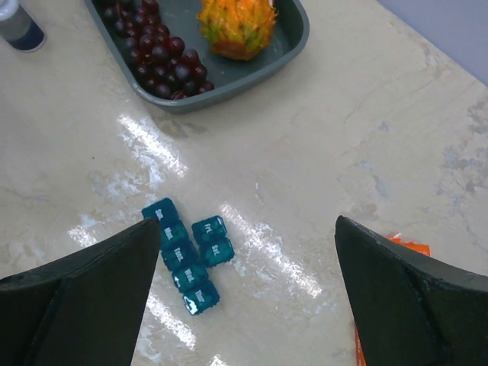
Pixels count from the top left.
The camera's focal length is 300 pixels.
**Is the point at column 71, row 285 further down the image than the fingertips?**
yes

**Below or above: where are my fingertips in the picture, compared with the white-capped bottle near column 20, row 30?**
below

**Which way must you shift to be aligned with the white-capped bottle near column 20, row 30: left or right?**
left

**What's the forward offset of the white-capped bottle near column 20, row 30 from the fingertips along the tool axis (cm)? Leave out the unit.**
32.7

